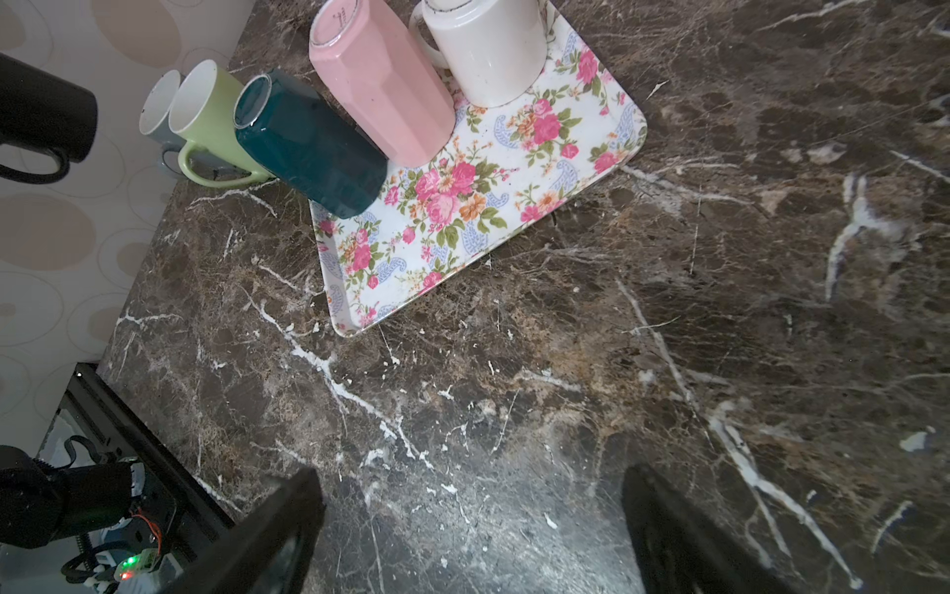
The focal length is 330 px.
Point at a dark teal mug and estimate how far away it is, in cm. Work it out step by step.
Pixel: (292, 130)
Edges: (281, 179), (334, 111)
Size in pixels = √((334 − 281)² + (179 − 111)²) = 86 px
True size ≈ 7.0 cm
Distance from the camera = focal length × true size / size in pixels = 330 × 7.0 / 86 = 26.9 cm
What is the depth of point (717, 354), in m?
0.194
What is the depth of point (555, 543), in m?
0.206
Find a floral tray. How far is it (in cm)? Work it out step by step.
Pixel: (526, 151)
Edges: (324, 282), (604, 67)
Size in pixels = √((604 − 324)² + (282 − 67)²) = 353 px
True size ≈ 29.7 cm
Distance from the camera = focal length × true size / size in pixels = 330 × 29.7 / 353 = 27.8 cm
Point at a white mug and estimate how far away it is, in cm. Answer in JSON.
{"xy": [490, 35], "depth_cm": 24.5}
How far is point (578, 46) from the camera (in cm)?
26.7
